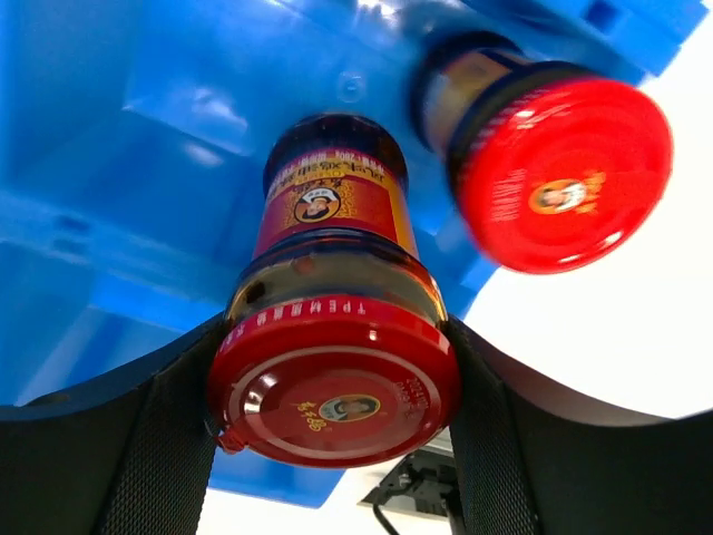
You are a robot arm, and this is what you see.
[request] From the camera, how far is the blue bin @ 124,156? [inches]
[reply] 8.1 in
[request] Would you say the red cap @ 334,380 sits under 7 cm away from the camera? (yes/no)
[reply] no
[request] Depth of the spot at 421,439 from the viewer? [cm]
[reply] 11.9 cm
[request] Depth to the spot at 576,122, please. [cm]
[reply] 12.5 cm
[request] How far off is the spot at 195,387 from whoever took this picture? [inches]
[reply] 4.3 in
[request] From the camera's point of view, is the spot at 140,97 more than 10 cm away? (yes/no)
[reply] yes
